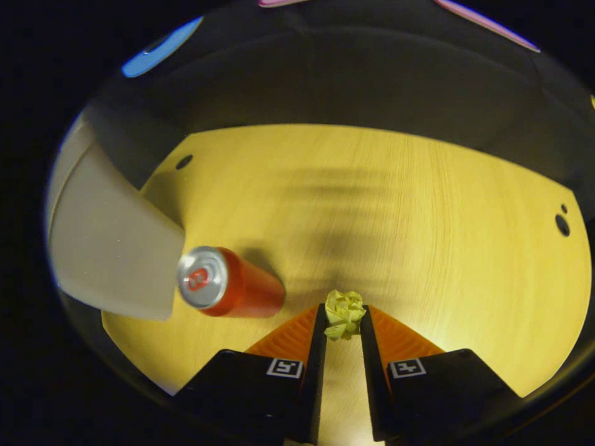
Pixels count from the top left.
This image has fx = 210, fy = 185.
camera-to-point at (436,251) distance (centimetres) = 18.8
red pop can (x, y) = (227,289)
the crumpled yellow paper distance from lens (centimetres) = 12.5
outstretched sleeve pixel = no outstretched sleeve visible
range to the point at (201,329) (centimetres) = 21.3
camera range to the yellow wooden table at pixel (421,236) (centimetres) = 20.2
